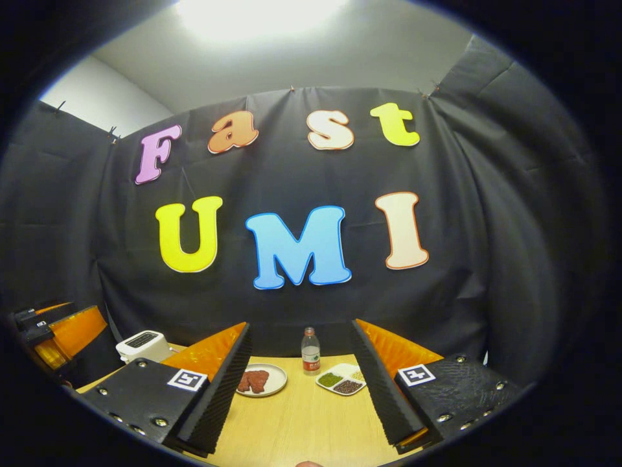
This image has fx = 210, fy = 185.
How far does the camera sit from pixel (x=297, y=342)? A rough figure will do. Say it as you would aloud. seven hundred fifteen millimetres
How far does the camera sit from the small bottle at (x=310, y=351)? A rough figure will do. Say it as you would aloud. five hundred sixty-nine millimetres
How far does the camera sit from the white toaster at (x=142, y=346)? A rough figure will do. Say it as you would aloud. four hundred ten millimetres
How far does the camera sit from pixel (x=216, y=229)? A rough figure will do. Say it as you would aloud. seven hundred forty-five millimetres
